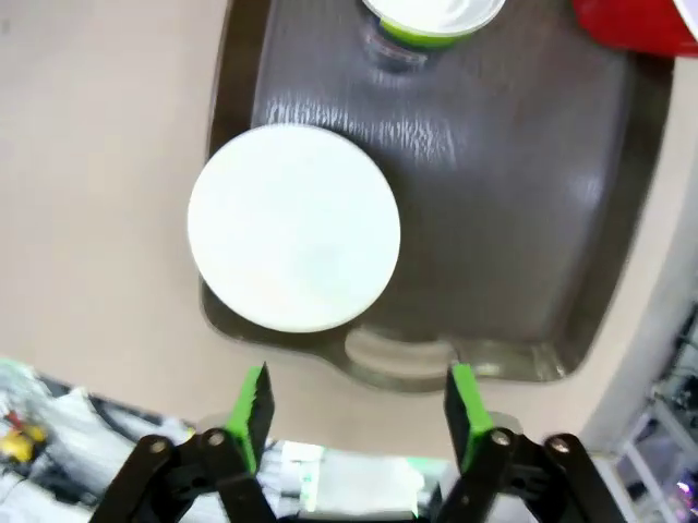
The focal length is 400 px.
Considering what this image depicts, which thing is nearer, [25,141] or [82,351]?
[25,141]

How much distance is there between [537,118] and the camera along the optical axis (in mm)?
224

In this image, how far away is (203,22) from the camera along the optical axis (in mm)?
206

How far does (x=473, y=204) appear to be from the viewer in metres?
0.247

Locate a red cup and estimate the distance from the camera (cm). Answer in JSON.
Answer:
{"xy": [638, 22], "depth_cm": 13.9}

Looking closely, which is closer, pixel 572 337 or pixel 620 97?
pixel 620 97

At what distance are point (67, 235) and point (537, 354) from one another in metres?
0.391

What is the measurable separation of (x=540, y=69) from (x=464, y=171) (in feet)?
0.286

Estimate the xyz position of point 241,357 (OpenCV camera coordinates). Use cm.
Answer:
(-8.9, 7.0, 30.1)

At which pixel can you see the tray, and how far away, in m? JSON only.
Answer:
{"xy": [503, 218], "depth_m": 0.250}

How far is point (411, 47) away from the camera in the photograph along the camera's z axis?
0.687 ft

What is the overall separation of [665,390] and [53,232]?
2.050 meters

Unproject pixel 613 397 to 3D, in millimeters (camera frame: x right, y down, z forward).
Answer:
(1155, 566, 1440)

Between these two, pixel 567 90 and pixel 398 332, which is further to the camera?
pixel 398 332

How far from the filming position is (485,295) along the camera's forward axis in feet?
0.895

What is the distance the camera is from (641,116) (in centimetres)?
21.0

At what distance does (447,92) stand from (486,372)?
0.194 m

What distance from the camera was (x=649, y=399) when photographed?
1.450 meters

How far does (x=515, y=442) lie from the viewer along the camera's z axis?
0.307 ft

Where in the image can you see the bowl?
(292, 227)
